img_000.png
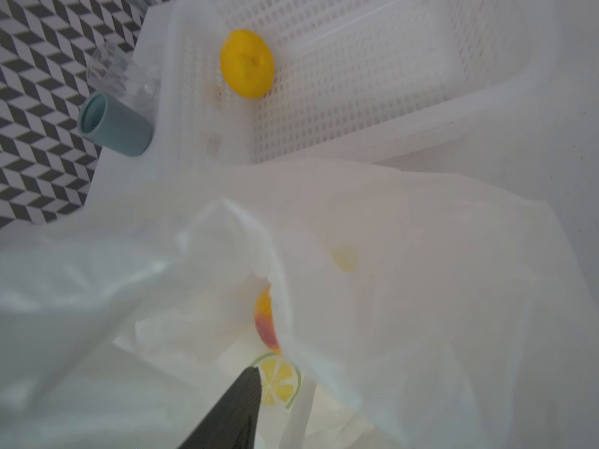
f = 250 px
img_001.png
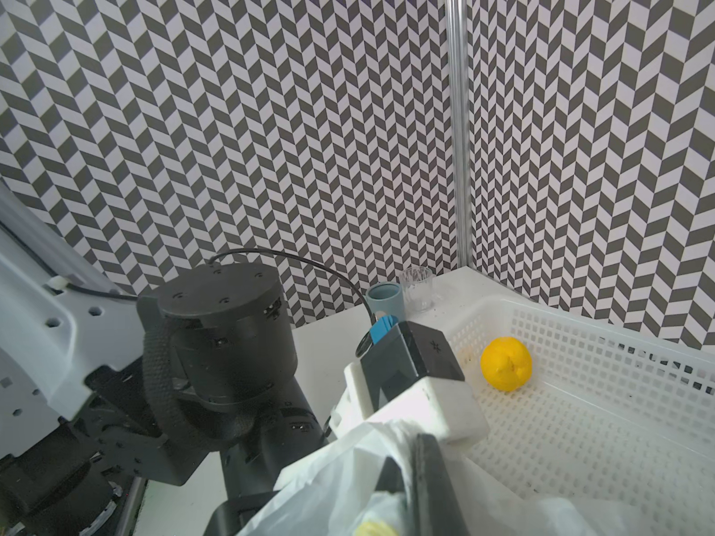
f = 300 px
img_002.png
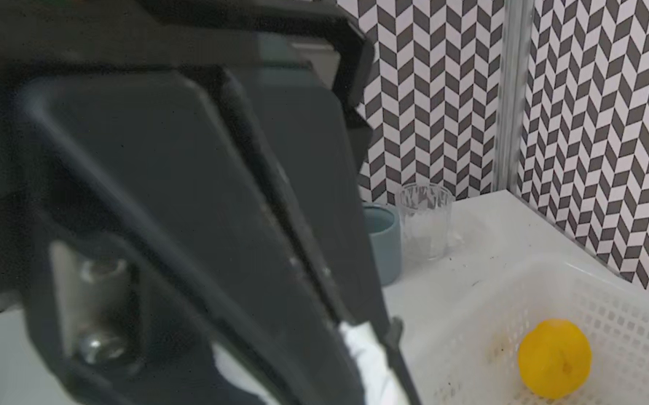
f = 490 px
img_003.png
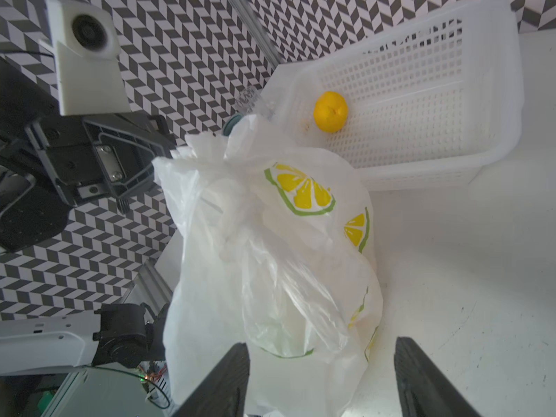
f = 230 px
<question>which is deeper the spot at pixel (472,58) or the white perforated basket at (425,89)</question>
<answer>white perforated basket at (425,89)</answer>
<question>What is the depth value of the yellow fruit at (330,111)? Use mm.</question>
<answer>464</answer>
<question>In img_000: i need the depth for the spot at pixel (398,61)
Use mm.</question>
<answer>312</answer>
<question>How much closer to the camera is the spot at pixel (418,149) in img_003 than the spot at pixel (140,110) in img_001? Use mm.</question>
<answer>153</answer>
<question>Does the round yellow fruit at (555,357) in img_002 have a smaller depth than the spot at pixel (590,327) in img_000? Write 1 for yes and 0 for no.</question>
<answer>0</answer>
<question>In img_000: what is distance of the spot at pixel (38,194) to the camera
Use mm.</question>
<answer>501</answer>
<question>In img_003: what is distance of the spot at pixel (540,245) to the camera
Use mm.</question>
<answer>234</answer>
